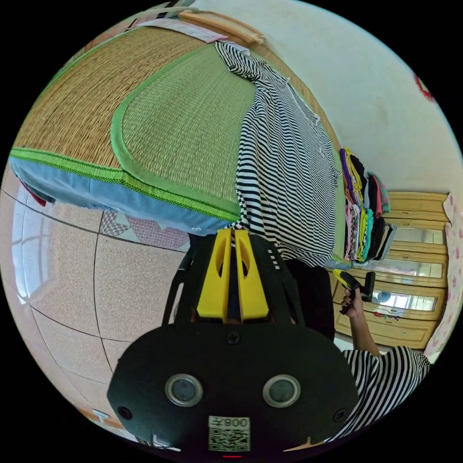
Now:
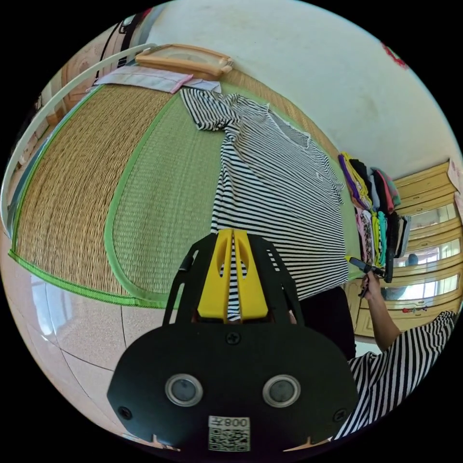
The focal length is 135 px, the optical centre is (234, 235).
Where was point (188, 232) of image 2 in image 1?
[205, 129]
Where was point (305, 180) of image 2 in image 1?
[309, 147]
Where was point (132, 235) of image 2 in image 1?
[148, 112]
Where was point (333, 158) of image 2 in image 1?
[334, 148]
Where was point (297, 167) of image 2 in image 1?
[304, 134]
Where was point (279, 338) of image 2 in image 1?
on the gripper
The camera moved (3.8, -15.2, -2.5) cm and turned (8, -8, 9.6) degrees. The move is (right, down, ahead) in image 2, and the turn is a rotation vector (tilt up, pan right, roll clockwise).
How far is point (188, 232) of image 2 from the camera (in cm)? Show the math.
Same point in image 1: (205, 129)
Lens distortion: too large to triangulate
Estimated depth ≈ 26.3 cm
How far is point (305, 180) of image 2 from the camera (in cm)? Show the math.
Same point in image 1: (309, 147)
Lens distortion: too large to triangulate
Estimated depth ≈ 52.1 cm
